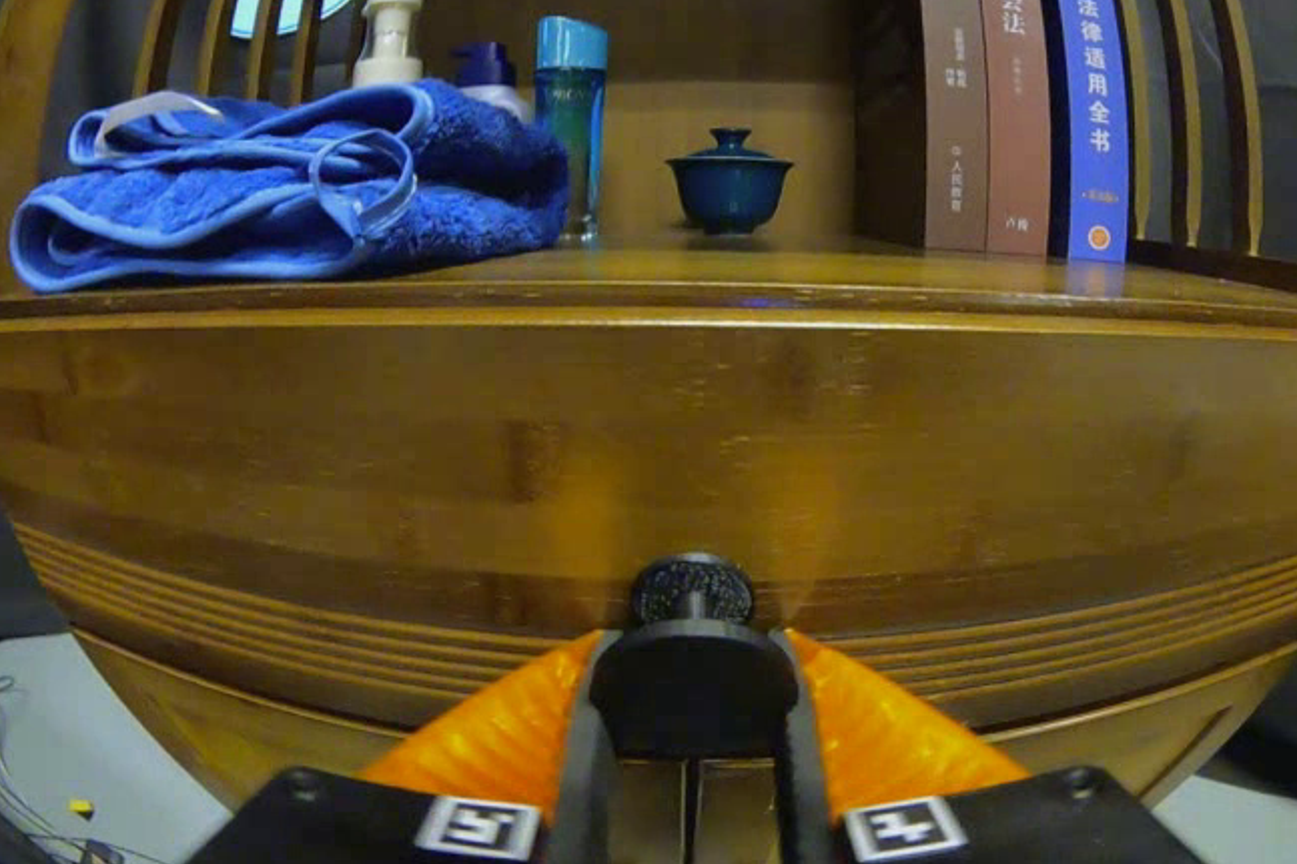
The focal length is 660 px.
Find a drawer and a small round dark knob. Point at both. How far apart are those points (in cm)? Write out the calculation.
Drawer: at (688, 468), depth ≈ 13.3 cm
Small round dark knob: at (692, 592), depth ≈ 13.0 cm
Offset across the image ≈ 3.0 cm
Depth offset = 13.3 - 13.0 = 0.3 cm
Straight-line distance = √(offset across the image² + depth offset²) = √(3.0² + 0.3²) = 3.0 cm
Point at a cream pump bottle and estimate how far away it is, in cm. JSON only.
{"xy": [387, 35], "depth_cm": 30.9}
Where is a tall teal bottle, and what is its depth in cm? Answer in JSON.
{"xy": [572, 117], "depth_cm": 32.0}
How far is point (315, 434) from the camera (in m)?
0.128
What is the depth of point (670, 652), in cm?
10.6
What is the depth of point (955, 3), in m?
0.277
